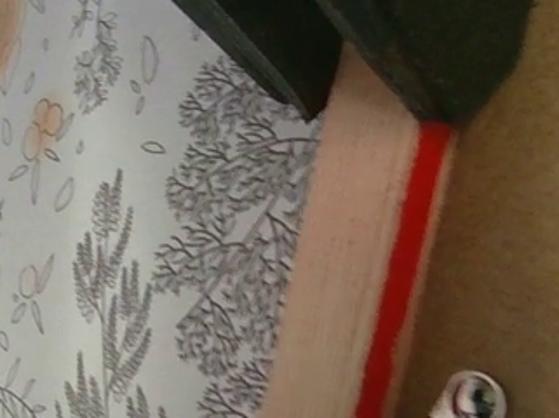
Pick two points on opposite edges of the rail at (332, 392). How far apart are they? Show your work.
Real size ≈ 1.6 cm
Opposite edges: (270, 379), (387, 405)
Size in pixels = √((387 − 270)² + (405 − 379)²) = 120 px
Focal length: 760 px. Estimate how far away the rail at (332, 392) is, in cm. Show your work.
Distance = focal length × real size / size in pixels = 760 × 1.6 / 120 = 10.1 cm
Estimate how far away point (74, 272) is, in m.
0.18
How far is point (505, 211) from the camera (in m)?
0.09
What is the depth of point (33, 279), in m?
0.19
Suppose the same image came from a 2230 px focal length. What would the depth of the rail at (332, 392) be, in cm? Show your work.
Distance = focal length × real size / size in pixels = 2230 × 1.6 / 120 = 29.7 cm
